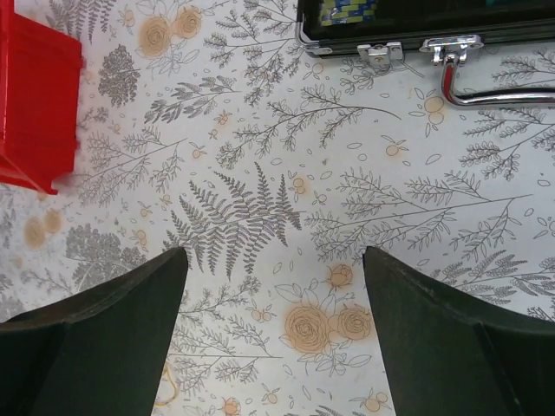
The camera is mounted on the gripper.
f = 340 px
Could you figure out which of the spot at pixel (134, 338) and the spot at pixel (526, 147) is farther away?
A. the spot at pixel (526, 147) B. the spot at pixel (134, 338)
A
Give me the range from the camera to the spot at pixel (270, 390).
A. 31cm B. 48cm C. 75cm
A
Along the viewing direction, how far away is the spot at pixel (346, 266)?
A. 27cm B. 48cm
A
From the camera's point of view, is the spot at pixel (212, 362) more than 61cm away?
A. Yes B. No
B
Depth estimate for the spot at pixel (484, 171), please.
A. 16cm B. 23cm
B
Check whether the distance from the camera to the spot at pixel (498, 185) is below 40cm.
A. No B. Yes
B
